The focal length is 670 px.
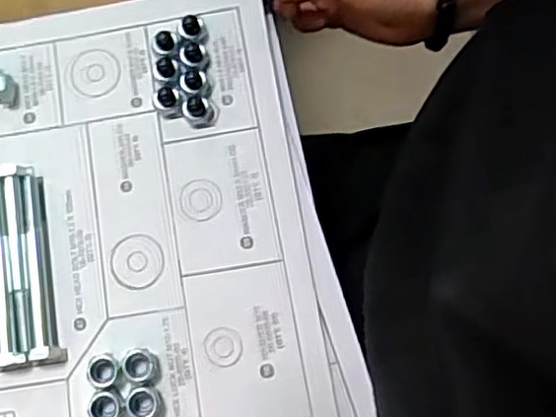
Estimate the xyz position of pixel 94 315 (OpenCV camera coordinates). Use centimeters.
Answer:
(-10.2, 6.0, 36.4)

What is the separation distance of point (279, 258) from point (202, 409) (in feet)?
0.30

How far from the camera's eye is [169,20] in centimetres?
40.8

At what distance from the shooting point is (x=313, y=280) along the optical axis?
0.38 metres

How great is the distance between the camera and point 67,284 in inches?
14.48

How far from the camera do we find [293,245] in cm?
38.2

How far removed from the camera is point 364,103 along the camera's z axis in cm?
61.4

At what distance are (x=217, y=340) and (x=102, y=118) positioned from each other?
14.8 cm

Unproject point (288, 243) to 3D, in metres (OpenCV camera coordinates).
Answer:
(0.005, 0.020, 0.381)

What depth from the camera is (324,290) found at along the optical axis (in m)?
0.38

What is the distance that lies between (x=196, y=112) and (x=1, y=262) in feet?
0.46

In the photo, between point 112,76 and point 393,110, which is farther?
point 393,110

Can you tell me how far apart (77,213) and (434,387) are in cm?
21.9

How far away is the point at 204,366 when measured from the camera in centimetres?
36.0

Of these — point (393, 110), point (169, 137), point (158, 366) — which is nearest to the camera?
point (158, 366)

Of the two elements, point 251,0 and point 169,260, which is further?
point 251,0

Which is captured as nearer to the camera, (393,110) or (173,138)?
(173,138)

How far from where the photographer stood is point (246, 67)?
405mm

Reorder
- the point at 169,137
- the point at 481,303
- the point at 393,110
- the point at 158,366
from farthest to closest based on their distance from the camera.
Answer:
the point at 393,110 → the point at 169,137 → the point at 158,366 → the point at 481,303

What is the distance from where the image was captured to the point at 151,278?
0.37 metres

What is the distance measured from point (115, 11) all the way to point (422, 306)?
0.26 meters

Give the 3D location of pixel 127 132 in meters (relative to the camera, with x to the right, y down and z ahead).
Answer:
(-0.090, -0.045, 0.393)

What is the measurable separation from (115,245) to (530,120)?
228mm
